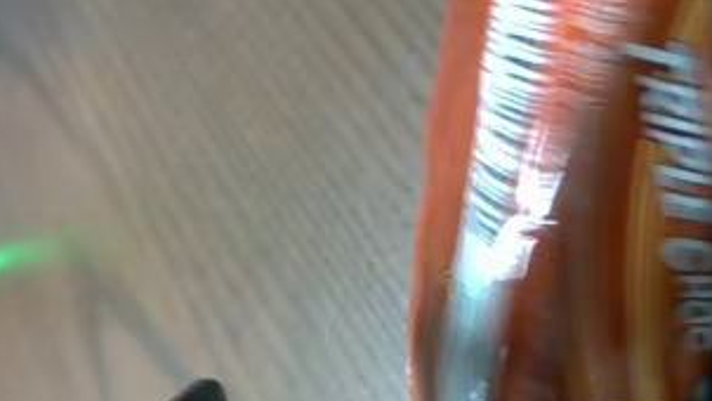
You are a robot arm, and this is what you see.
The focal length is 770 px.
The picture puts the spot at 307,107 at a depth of 144 mm.
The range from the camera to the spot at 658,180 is 74 mm.
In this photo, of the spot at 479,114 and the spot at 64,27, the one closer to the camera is the spot at 479,114.
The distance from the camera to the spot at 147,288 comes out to 210 mm.
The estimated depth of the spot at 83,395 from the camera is 254 mm.
